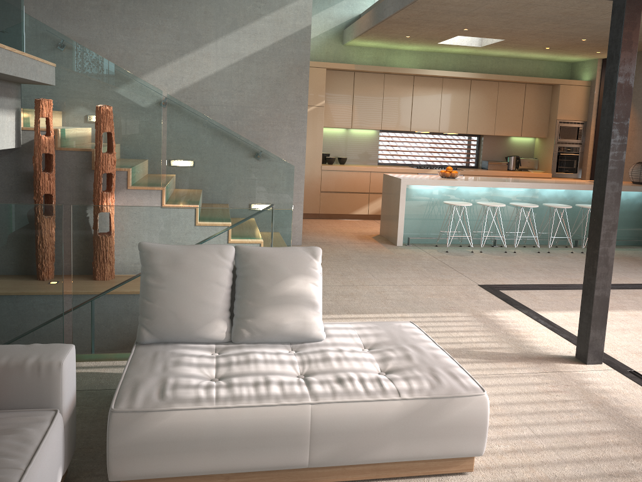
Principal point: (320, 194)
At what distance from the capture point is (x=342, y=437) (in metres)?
2.28

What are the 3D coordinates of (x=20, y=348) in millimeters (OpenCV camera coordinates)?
(-1194, 609, 2200)

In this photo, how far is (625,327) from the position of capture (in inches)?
181

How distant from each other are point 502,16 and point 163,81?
4.13m

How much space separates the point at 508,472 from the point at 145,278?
6.33ft

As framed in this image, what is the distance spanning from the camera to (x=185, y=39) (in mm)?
6576

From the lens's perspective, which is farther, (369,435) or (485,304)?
(485,304)

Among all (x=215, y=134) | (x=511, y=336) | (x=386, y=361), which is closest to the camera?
(x=386, y=361)

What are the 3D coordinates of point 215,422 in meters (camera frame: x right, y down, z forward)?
(-0.42, 0.89, 2.18)

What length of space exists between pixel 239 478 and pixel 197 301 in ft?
2.79

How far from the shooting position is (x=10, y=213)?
3.24m

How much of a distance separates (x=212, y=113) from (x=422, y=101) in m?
4.22

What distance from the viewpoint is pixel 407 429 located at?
2335 mm

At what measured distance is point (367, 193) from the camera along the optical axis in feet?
30.8

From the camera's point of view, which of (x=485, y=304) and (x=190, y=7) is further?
(x=190, y=7)

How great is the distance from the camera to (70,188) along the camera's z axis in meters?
5.21

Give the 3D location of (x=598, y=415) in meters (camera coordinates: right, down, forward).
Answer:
(1.53, 1.22, 3.06)

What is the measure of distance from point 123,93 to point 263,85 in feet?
6.44

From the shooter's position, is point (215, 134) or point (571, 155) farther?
point (571, 155)

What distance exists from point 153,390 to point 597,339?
2957mm

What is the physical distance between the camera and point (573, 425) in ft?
9.65

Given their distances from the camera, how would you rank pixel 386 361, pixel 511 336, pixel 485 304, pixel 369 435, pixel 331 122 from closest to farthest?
pixel 369 435
pixel 386 361
pixel 511 336
pixel 485 304
pixel 331 122

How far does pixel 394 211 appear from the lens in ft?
24.6
